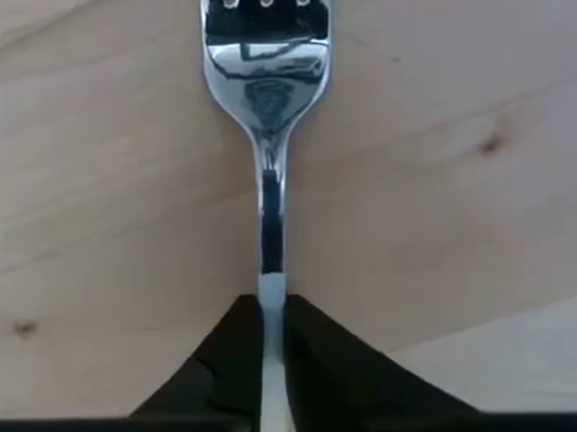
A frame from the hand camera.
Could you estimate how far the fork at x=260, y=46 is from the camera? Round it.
Estimated at 4 inches.

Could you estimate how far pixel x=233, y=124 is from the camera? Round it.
Estimated at 4 inches.

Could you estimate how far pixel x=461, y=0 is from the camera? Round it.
Estimated at 4 inches.

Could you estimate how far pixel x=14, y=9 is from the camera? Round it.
Estimated at 3 inches.

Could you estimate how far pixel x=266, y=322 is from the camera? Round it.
Estimated at 4 inches.

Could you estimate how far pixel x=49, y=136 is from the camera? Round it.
Estimated at 3 inches.

